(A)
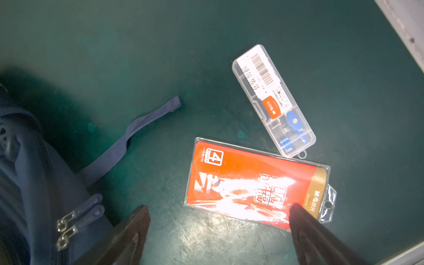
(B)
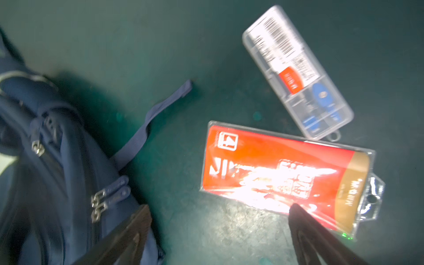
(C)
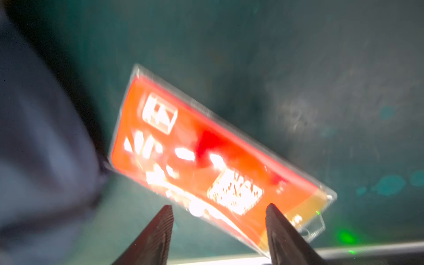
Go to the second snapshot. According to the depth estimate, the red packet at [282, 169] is 16.3 cm from the camera.
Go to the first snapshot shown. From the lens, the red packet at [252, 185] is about 18.8 cm away.
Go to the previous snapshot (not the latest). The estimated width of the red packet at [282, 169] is 8.3 cm.
